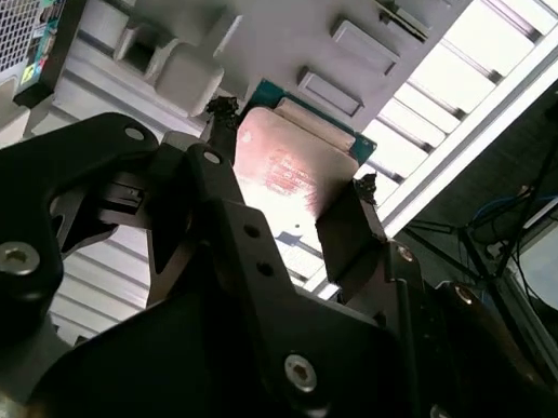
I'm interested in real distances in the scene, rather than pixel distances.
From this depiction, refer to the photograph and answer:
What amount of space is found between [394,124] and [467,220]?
121.0cm

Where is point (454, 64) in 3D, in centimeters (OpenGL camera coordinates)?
(14.5, 12.0, -35.7)

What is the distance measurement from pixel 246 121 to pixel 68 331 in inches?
21.36

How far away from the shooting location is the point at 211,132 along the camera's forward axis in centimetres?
12.8

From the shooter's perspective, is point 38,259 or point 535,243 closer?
point 38,259

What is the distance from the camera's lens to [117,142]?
97 millimetres

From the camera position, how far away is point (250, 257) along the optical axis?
7.9 cm

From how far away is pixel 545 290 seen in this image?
4.772 feet

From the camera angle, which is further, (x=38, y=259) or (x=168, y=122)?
(x=168, y=122)

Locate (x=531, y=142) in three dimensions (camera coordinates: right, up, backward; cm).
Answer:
(75.6, 20.2, -131.4)

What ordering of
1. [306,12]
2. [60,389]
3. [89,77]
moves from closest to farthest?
[60,389] → [306,12] → [89,77]

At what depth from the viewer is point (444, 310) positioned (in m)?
0.111

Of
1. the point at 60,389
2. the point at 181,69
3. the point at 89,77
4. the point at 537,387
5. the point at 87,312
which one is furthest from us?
the point at 87,312

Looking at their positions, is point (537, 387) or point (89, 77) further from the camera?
point (89, 77)

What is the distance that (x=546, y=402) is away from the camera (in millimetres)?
88

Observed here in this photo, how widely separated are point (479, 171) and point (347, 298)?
139.4cm

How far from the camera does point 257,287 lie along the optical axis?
0.073m

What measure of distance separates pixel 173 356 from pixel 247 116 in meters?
0.086

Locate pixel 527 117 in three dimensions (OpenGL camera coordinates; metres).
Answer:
(0.720, 0.268, -1.270)

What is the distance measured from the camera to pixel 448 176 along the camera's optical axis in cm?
41.7

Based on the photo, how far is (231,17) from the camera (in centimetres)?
31.6

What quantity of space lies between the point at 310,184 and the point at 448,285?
0.054 metres

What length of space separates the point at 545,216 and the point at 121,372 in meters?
1.472
